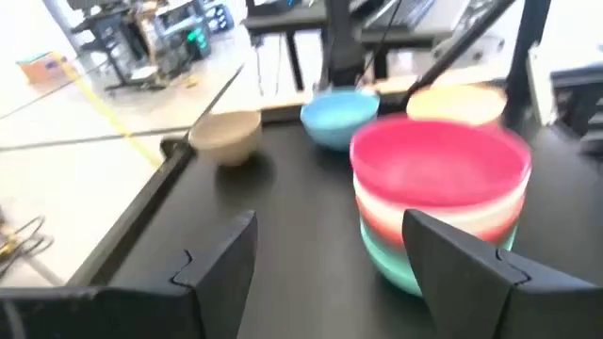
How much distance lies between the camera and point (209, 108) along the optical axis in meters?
3.15

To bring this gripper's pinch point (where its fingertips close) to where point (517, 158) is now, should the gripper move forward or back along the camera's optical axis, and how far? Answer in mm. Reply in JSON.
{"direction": "forward", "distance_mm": 144}

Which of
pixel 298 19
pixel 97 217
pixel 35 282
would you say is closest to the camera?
pixel 298 19

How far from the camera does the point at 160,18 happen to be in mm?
4039

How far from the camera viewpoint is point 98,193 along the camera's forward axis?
2.20 meters

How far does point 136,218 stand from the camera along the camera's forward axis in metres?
0.52

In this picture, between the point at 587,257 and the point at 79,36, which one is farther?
the point at 79,36

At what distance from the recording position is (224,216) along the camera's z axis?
1.655 feet

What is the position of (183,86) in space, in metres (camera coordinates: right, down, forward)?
(-1.541, -1.108, 3.880)

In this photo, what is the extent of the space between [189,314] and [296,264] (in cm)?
35.6

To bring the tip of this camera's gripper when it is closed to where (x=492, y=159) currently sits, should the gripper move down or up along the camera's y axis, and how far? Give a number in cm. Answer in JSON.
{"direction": "up", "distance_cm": 3.2}

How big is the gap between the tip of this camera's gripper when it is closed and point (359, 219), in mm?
343

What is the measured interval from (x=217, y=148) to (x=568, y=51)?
33.12 inches

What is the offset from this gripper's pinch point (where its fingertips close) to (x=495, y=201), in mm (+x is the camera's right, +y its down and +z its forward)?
(130, 2, 112)

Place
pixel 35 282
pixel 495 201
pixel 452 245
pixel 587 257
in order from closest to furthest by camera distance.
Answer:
pixel 452 245, pixel 495 201, pixel 587 257, pixel 35 282

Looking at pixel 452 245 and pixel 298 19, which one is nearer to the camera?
pixel 452 245

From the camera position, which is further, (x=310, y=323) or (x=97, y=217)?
(x=97, y=217)

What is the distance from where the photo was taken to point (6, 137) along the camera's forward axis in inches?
135.01

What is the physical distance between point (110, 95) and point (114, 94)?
0.162ft

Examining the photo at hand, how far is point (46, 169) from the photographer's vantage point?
265.2 cm

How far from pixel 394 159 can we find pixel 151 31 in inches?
180.78

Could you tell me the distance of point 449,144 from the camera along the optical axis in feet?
1.08

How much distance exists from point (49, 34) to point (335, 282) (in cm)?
536.9

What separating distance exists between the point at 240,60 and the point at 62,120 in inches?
90.51

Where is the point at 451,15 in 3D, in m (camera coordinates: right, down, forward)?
(0.451, -0.480, 0.922)

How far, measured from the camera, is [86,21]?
3.57m

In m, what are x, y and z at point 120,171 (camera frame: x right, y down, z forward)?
(-1.455, -0.008, 2.399)
